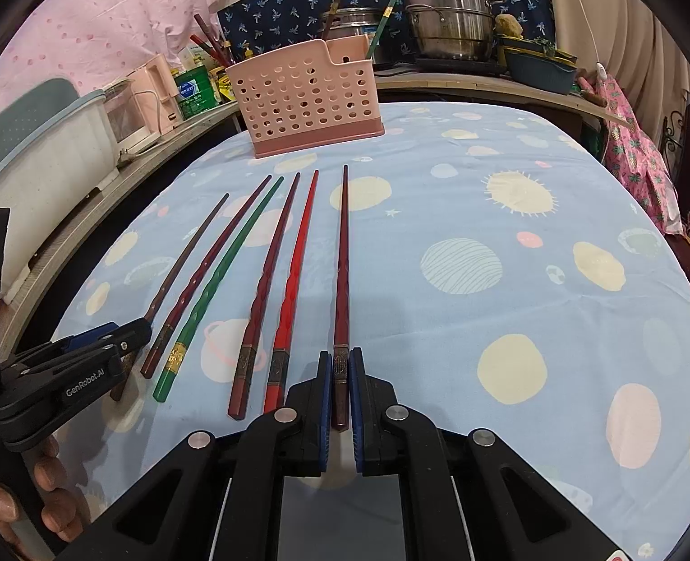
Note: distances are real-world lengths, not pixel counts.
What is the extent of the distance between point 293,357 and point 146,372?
10.5 cm

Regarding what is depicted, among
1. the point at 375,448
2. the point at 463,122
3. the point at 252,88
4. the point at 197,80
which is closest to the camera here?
the point at 375,448

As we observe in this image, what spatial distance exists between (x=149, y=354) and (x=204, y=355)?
1.94 inches

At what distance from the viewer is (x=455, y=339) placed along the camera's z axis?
12.3 cm

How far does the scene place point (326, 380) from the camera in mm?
96

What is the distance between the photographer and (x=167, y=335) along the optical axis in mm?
158

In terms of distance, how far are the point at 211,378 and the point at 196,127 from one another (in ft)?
1.71

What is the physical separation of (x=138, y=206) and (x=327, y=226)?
38.1 cm

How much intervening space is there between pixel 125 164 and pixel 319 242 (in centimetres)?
56.6

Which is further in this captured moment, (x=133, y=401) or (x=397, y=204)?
(x=397, y=204)

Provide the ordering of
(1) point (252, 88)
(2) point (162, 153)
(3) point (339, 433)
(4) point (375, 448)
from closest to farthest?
(4) point (375, 448) < (3) point (339, 433) < (1) point (252, 88) < (2) point (162, 153)

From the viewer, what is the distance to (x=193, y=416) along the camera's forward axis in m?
0.12

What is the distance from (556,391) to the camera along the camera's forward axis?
0.300ft

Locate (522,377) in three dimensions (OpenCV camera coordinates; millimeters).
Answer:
(80, 42, 102)

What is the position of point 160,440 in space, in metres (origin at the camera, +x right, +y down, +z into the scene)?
(-0.101, 0.086, 0.109)

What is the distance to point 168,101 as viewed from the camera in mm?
543

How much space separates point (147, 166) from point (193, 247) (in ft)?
0.91

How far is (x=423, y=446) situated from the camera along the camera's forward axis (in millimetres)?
60

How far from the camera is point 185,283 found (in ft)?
0.64

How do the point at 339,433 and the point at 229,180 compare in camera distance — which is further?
the point at 229,180

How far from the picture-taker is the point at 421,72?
632mm

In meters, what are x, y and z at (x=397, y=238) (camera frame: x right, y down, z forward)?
(0.034, -0.027, 0.179)

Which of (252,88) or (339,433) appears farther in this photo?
(252,88)
